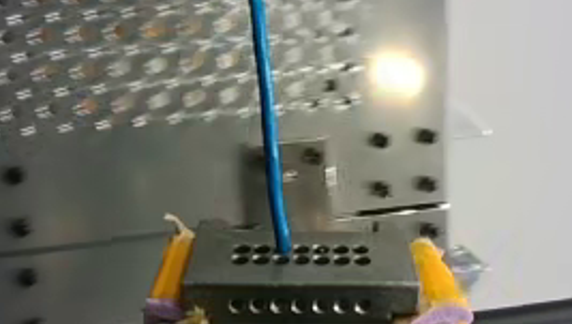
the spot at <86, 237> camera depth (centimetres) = 38
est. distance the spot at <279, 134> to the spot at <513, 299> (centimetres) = 22
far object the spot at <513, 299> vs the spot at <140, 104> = spot at <513, 299>
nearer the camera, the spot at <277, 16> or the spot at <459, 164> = spot at <277, 16>
